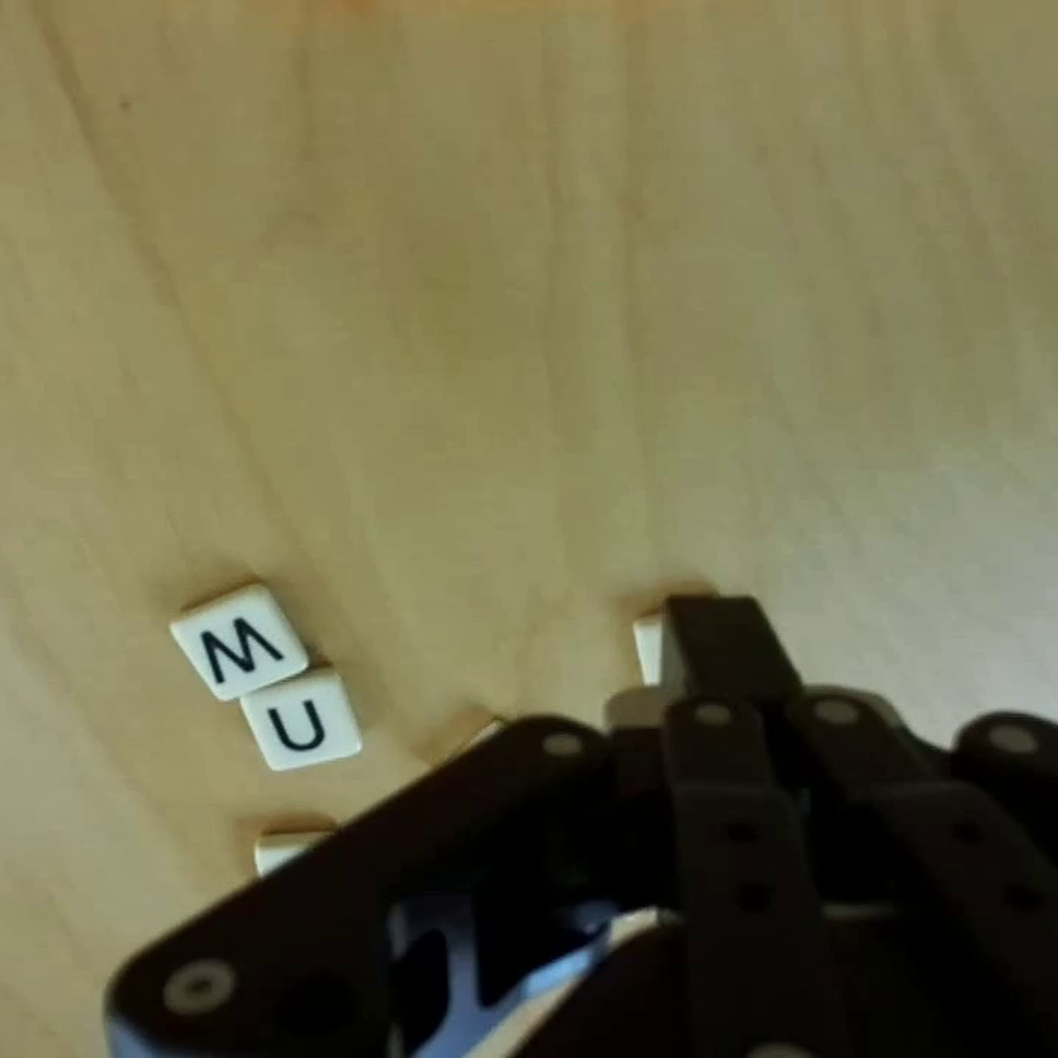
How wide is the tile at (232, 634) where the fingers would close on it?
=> 1.9 cm
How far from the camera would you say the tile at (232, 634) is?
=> 19.4 cm
